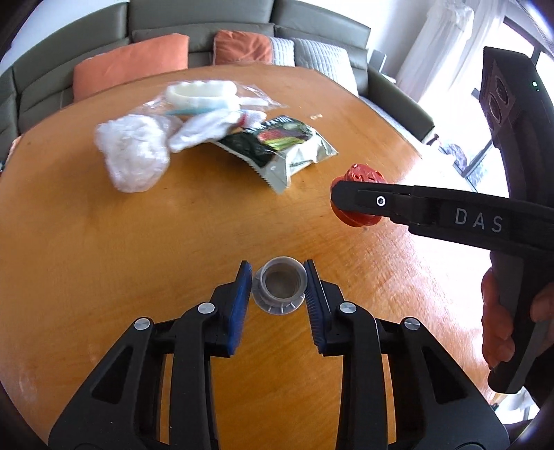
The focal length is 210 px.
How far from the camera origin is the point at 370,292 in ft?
0.508

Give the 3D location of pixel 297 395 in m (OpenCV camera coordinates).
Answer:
(0.012, 0.114, 0.106)

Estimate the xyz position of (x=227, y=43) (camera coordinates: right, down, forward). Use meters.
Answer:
(-0.227, -0.792, 0.687)

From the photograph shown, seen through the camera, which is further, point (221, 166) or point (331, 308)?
point (221, 166)

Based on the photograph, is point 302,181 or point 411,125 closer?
point 302,181

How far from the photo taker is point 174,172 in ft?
0.587

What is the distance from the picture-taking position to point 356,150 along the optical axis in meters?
0.269

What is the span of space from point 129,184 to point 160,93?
0.226m

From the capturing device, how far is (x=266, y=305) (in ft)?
0.345

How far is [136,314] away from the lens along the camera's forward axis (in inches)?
4.25

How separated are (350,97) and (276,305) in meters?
0.461

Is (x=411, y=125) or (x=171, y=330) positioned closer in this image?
(x=171, y=330)

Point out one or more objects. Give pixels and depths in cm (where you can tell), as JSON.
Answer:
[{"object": "crumpled green-and-white foil snack packet", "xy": [277, 148], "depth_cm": 16.7}, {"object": "grey-green sofa", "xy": [311, 20]}, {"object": "round red plastic cap", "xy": [360, 176]}]

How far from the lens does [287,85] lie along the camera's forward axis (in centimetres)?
34.7

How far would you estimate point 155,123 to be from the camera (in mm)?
154

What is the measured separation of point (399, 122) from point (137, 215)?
1485 mm

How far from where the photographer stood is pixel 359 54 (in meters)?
1.072

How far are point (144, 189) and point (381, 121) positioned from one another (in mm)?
413
